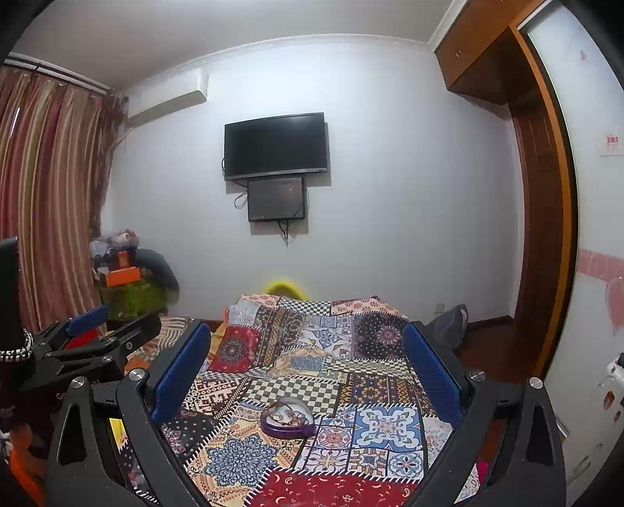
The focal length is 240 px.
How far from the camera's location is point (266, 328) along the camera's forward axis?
0.88 meters

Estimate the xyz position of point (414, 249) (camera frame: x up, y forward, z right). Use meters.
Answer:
(0.064, 1.617, 0.799)

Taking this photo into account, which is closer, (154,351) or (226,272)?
(154,351)

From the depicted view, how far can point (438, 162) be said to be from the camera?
148.6 centimetres

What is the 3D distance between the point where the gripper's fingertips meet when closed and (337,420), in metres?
0.40

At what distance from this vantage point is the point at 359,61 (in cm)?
140.0

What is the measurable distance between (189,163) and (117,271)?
997mm

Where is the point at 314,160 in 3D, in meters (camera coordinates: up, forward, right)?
(0.655, 1.524, 0.071)

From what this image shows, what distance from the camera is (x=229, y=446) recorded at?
32.3 centimetres

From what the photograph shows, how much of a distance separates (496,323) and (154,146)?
3.46 m

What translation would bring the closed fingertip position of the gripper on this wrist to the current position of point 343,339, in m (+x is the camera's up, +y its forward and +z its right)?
(-0.266, 0.729, 0.145)

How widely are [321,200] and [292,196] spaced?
20.4cm

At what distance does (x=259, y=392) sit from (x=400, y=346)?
1.745 ft

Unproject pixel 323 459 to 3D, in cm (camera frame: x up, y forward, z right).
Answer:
(-32.6, 28.9, 3.2)

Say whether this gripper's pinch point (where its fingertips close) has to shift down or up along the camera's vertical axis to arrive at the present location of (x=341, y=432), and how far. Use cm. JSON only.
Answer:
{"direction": "down", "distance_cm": 29.2}

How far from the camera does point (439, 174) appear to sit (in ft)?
4.93

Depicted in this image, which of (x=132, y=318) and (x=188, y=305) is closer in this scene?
(x=132, y=318)

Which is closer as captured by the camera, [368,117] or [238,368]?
[238,368]

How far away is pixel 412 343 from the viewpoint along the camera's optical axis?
11.6 cm

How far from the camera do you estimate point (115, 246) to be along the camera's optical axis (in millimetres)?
1474

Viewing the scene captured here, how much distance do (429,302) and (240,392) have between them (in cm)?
163.6

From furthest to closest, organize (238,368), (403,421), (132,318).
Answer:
(132,318) > (238,368) > (403,421)

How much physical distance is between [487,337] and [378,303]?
1.38 m

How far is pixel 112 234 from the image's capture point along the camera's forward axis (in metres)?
1.57

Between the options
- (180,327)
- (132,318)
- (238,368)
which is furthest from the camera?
(132,318)

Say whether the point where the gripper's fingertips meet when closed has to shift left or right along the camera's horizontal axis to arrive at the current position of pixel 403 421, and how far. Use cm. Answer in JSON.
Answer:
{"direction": "right", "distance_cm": 19.5}

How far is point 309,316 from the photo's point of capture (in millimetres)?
1020
